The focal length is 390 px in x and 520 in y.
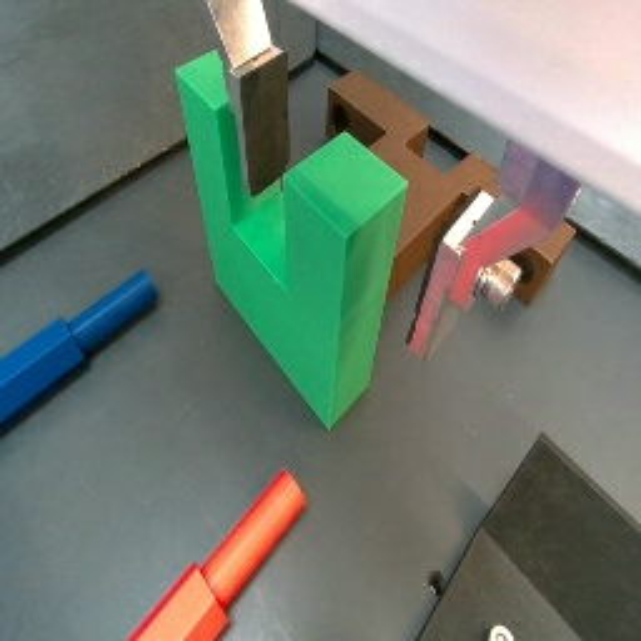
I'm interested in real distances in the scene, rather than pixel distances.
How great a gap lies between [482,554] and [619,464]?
0.087m

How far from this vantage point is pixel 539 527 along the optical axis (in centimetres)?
15.8

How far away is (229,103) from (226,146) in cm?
1.3

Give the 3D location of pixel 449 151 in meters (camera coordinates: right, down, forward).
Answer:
(0.106, -0.100, 0.304)

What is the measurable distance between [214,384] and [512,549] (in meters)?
0.151

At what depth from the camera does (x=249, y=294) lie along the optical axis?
20.2 centimetres

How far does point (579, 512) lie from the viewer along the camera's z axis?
15.0 centimetres

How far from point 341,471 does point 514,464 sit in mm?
85

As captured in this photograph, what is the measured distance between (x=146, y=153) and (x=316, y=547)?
9.16 inches

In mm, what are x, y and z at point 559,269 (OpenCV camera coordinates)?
(159, -26, 251)

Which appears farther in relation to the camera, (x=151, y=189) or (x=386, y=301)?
(x=151, y=189)

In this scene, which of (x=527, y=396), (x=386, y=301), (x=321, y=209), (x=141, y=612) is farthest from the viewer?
(x=386, y=301)

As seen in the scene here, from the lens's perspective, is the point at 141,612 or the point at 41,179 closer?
the point at 141,612

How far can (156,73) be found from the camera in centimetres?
28.1

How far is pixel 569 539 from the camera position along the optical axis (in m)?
0.152

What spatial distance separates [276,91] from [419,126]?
140 mm

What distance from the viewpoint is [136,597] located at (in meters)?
0.161

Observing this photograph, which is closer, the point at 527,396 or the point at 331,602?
the point at 331,602

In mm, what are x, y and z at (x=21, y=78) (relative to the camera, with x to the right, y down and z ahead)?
(-178, -112, 237)

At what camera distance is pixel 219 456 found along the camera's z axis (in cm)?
18.9

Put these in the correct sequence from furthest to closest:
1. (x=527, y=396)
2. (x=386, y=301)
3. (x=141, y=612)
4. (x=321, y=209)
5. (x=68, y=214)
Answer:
(x=68, y=214), (x=386, y=301), (x=527, y=396), (x=141, y=612), (x=321, y=209)

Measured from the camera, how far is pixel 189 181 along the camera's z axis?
0.282 m

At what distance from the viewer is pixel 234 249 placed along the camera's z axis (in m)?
0.192
